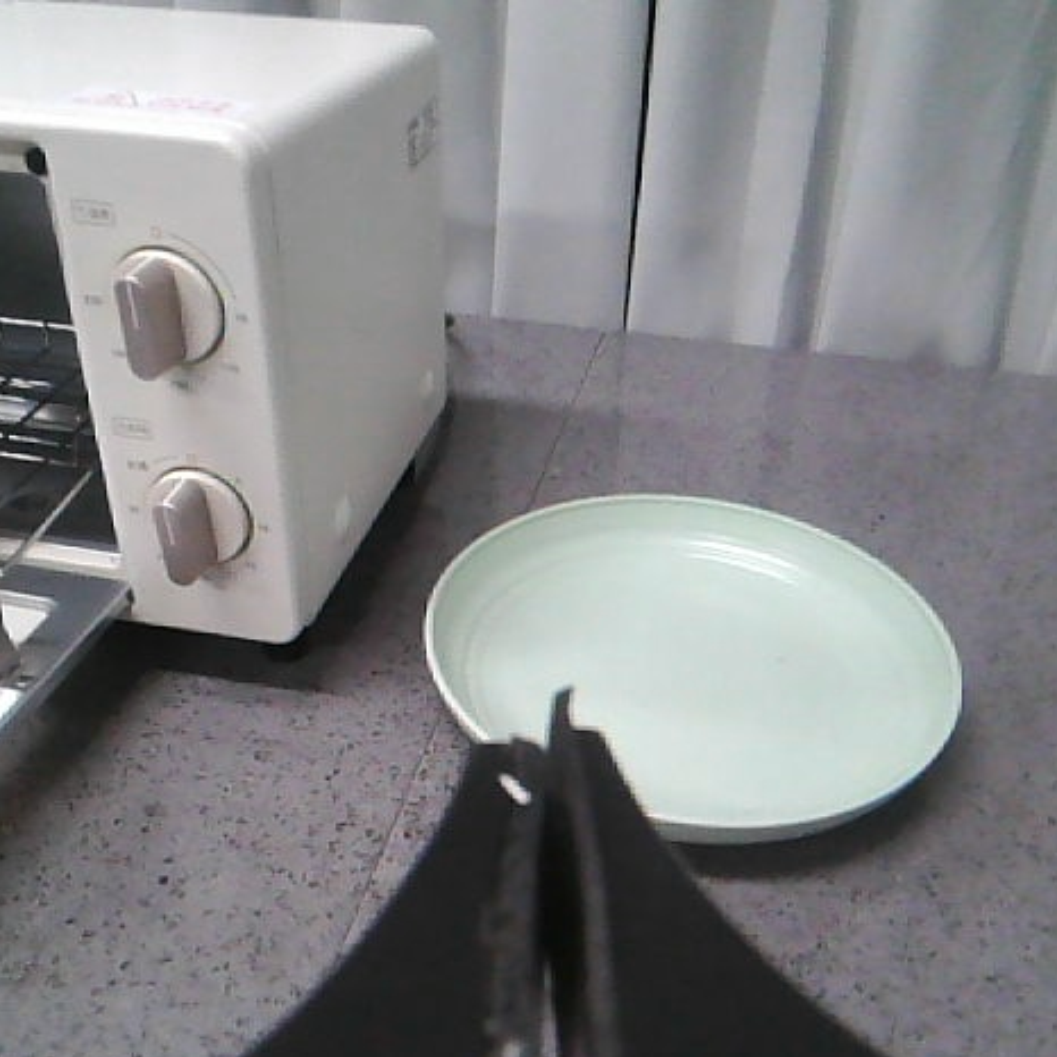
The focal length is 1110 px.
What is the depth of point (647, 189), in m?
0.69
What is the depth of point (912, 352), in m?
0.71
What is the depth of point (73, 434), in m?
0.52
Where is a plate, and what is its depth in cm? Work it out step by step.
Position in the image: (765, 679)
Opposite edges: (472, 544), (920, 773)
Apparent size = sqrt((920 - 472)^2 + (773 - 544)^2) = 503 px
Real size: about 19.2 cm
Distance from the camera = focal length * real size / apparent size = 1110 * 19.2 / 503 = 42.4 cm
